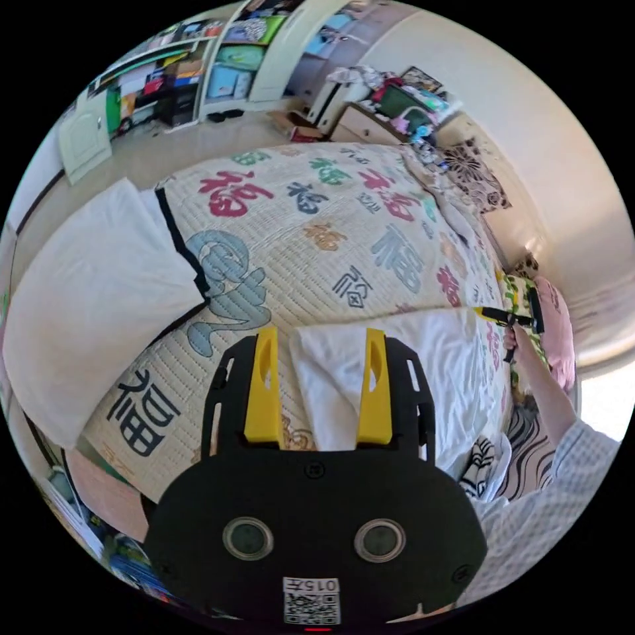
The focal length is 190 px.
(1) Who's farther from the camera here, pixel column 470, row 216 or the patterned quilt near column 317, row 218?
Solution: pixel column 470, row 216
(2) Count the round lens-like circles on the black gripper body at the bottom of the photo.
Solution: There are two round lens-like circles.
(3) Determine the distance from the patterned quilt near column 317, row 218 to the white t-shirt near column 436, row 358.
Solution: around 33.5 cm
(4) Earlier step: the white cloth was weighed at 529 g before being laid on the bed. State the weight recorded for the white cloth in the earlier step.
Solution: The white cloth was recorded at 529 g.
(5) Is it pixel column 173, row 228 or pixel column 308, row 195 that's closer to the camera?
Solution: pixel column 173, row 228
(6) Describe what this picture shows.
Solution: A black and yellow gripper is held over a bed with a character-patterned cover and white cloth on it, in a room with cluttered shelves, while a person's arm holds another gripper at the right.
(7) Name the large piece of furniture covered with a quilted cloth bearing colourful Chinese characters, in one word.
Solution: Bed
(8) Please tell me the depth of the white t-shirt near column 436, row 358 as seen from the camera.
Solution: around 31.2 cm
